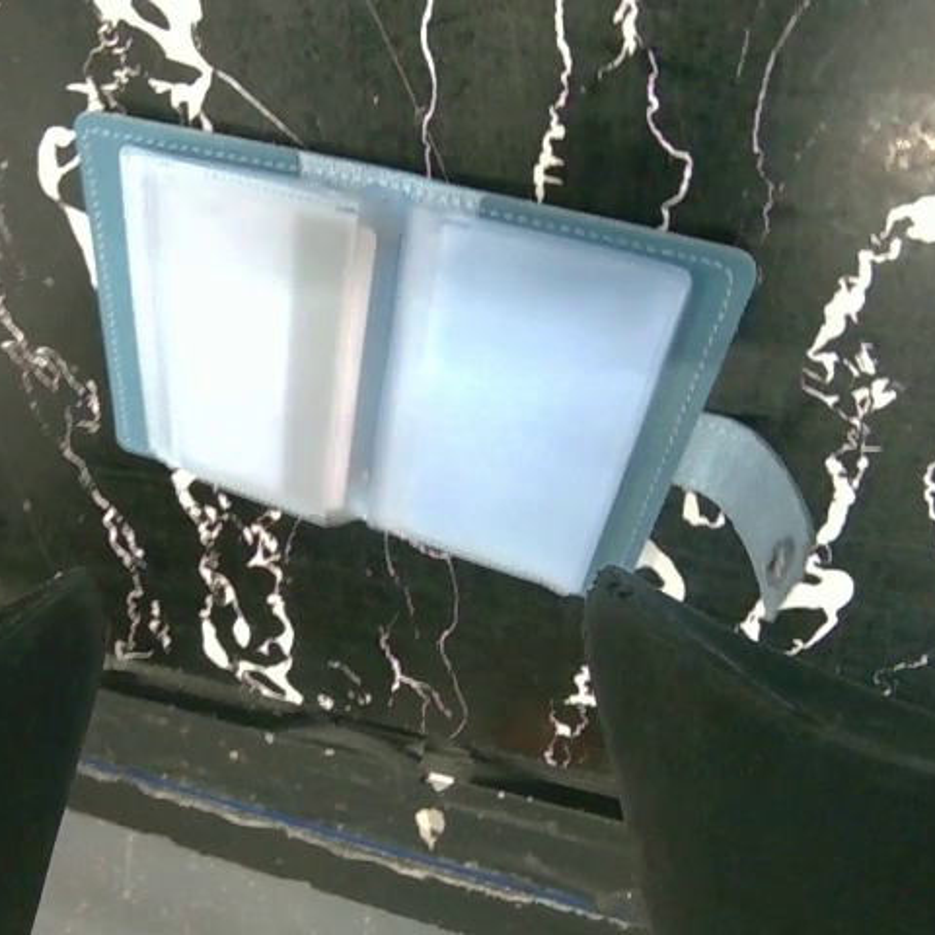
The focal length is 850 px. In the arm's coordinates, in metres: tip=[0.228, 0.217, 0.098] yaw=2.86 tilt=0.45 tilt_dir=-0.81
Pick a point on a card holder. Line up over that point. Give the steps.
Card holder: pixel (415, 351)
Where the gripper would land: (460, 379)
Offset right in the image ≈ -0.011 m
Offset up in the image ≈ 0.005 m
Image right, in the arm's axes = (cos(yaw), sin(yaw)) = (cos(2.86), sin(2.86)) = (-0.961, 0.278)
Image up, in the arm's axes = (-sin(yaw), cos(yaw)) = (-0.278, -0.961)
Move = offset right · image right + offset up · image up = -0.011 · (-0.961, 0.278) + 0.005 · (-0.278, -0.961) = (0.009, -0.008) m
New position = tip + move = (0.228, 0.217) + (0.009, -0.008) = (0.237, 0.209) m
Distance to move = √(0.009² + (-0.008)²) = 0.012 m
Lined up before moving (within 0.02 m)? 0.012 < 0.02, so yes
